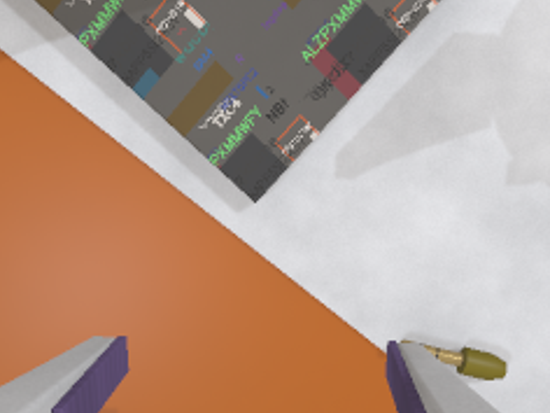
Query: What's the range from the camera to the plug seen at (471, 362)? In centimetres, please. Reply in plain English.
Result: The distance between the lens and the plug seen at (471, 362) is 23.3 cm.
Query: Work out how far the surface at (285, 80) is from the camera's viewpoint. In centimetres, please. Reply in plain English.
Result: Measured from the camera, the surface at (285, 80) is 22.7 cm away.
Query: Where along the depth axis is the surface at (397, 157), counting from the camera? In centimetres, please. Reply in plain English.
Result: The surface at (397, 157) is at a depth of 23.7 cm.
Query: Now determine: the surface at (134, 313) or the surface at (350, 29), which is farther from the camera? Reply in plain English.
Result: From the camera's viewpoint, the farther of the surface at (134, 313) and the surface at (350, 29) is the surface at (134, 313).
